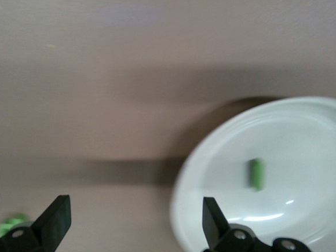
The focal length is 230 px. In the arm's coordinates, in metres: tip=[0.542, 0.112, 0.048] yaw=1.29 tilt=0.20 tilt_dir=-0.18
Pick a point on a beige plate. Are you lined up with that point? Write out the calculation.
Beige plate: pixel (314, 131)
Where the gripper would land: (140, 165)
Error right in the picture ≈ 0.157 m
Error up in the picture ≈ 0.035 m
Picture right, in the arm's axes = (cos(yaw), sin(yaw)) = (cos(1.29), sin(1.29)) = (0.277, 0.961)
Picture up, in the arm's axes = (-sin(yaw), cos(yaw)) = (-0.961, 0.277)
Move = error right × picture right + error up × picture up = 0.157 × (0.277, 0.961) + 0.035 × (-0.961, 0.277) = (0.010, 0.161) m
Target = tip + move = (0.542, 0.112) + (0.010, 0.161) = (0.552, 0.273) m
Distance to move = √(0.010² + 0.161²) = 0.161 m
Lined up (within 0.02 m)? 0.161 ≥ 0.02, so no
